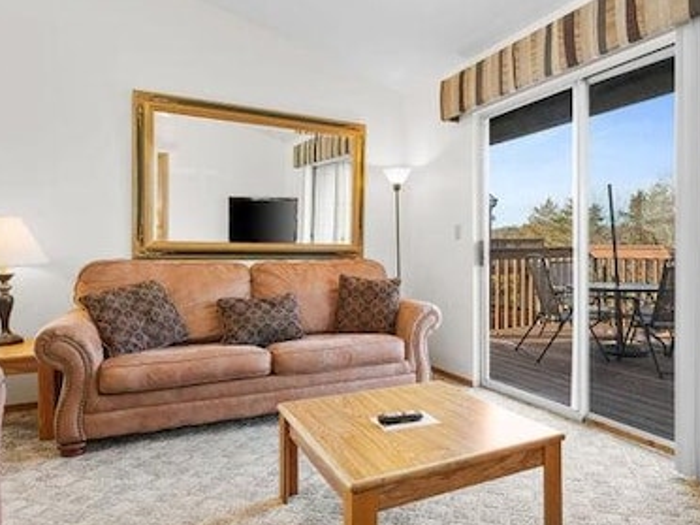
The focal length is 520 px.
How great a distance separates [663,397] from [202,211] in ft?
10.8

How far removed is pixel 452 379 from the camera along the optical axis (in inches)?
158

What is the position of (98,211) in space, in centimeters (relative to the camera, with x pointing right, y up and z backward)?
(-163, 34, -359)

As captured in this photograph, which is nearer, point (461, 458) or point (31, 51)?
point (461, 458)

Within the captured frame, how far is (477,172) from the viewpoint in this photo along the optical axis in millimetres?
3736

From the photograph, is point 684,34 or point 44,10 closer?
point 684,34

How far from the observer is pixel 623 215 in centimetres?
291

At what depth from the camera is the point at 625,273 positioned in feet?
10.8

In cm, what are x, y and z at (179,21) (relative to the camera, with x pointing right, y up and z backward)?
(-118, 171, -377)

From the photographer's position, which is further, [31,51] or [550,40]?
[31,51]

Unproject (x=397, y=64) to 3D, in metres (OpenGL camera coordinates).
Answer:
(0.40, 1.58, -4.08)

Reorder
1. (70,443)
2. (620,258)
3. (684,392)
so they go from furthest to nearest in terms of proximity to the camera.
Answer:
(620,258) > (70,443) > (684,392)

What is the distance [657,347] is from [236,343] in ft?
9.91

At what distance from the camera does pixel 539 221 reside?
11.2 feet

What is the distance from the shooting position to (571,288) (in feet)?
10.9

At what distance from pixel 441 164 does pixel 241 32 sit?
1.81 meters

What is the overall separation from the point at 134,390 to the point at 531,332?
2.98 m

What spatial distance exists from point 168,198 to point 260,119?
2.93 ft

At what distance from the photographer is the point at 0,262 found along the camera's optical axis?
2982mm

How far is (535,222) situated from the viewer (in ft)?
11.4

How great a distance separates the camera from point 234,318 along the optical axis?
320 cm

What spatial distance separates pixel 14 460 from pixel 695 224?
3285 mm

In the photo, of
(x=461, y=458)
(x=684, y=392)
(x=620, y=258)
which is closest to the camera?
(x=461, y=458)
